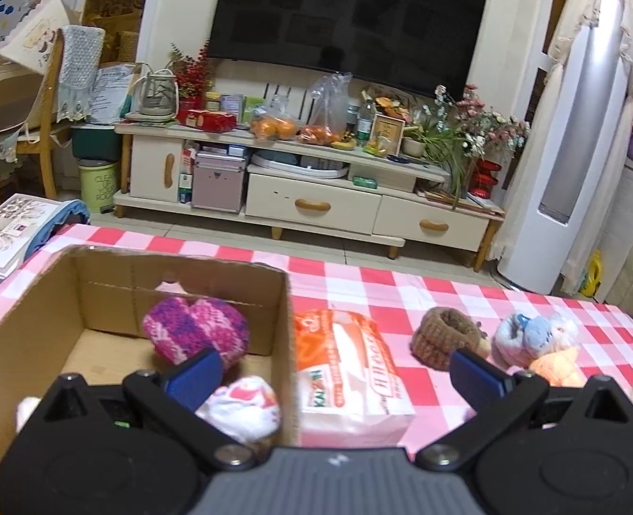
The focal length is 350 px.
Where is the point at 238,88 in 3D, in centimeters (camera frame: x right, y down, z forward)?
(-35.2, -74.4, 140.3)

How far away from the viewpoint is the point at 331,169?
4.550 feet

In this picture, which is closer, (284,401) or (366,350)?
(284,401)

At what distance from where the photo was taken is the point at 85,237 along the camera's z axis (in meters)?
0.449

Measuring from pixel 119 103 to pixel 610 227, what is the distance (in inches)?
102.26

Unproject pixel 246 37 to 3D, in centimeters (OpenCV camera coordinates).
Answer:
(-30.6, -92.8, 125.7)

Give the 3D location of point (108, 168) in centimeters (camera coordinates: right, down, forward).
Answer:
(-91.4, -39.3, 131.7)

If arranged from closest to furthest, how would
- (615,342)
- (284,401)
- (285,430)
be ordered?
(285,430) < (284,401) < (615,342)

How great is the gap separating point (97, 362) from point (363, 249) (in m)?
1.285

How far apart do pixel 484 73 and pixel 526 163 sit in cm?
48.1

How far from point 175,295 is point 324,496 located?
0.269 meters

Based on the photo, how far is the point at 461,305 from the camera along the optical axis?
0.479 meters

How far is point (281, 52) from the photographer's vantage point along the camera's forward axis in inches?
51.13

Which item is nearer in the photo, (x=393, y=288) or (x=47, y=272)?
(x=47, y=272)

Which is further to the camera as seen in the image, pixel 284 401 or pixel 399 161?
pixel 399 161

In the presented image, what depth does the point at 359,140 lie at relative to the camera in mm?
1382

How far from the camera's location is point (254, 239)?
1.402 m

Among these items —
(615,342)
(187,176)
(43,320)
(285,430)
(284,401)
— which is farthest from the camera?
(187,176)

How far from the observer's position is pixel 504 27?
4.054 ft

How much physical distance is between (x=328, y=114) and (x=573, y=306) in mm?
1051

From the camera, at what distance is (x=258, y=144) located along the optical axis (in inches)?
49.49

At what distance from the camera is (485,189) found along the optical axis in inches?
60.53

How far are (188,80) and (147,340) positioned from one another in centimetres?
136.1
